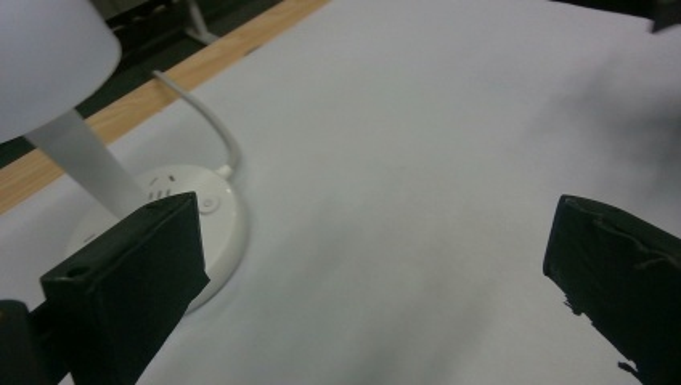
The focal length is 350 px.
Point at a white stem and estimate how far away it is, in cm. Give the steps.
Location: (65, 138)
Endpoints: (75, 179), (105, 148)
Apparent size = sqrt((105 - 75)^2 + (179 - 148)^2) = 43 px
Real size ≈ 2.1 cm
Depth = focal length * real size / apparent size = 350 * 2.1 / 43 = 17.1 cm
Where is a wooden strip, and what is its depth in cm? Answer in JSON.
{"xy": [31, 172], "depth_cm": 34.3}
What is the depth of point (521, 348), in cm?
19.6
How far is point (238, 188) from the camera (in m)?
0.286
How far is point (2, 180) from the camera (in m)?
0.332
